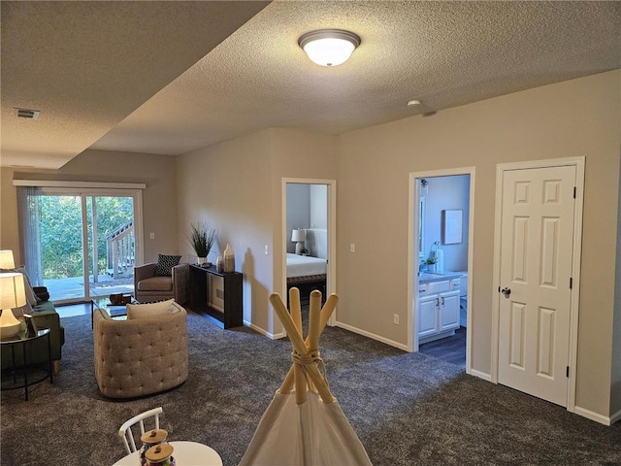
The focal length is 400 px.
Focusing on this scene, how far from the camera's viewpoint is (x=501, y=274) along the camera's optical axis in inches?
145

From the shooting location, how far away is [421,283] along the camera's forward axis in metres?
4.77

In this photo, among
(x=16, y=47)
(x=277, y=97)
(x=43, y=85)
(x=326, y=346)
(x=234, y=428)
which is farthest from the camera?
(x=326, y=346)

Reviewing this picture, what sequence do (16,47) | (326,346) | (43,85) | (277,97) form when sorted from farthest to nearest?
(326,346) → (277,97) → (43,85) → (16,47)

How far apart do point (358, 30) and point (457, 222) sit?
4.41m

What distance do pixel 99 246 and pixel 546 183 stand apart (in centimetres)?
693

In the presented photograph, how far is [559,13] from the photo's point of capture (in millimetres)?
2068

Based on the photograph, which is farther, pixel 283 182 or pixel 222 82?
pixel 283 182

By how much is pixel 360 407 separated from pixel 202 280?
13.4 feet

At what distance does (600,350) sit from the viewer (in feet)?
10.0

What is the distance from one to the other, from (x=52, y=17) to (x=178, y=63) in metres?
0.53

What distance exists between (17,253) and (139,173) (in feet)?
7.65

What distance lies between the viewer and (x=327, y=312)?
1.39 metres

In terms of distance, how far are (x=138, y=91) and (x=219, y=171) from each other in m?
4.03

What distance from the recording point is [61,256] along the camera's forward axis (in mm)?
6840

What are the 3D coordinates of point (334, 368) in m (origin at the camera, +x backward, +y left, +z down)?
(-4.07, -0.24, 1.38)

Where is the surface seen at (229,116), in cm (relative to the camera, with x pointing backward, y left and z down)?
(-433, 88, -126)

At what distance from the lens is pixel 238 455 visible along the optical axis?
104 inches

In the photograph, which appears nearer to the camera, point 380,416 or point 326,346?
point 380,416

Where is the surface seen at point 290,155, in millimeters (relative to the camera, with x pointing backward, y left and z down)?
(-5074, 253, -983)

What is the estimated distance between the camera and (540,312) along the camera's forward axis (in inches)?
134

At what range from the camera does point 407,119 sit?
4.47 meters

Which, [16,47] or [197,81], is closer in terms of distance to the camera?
[16,47]
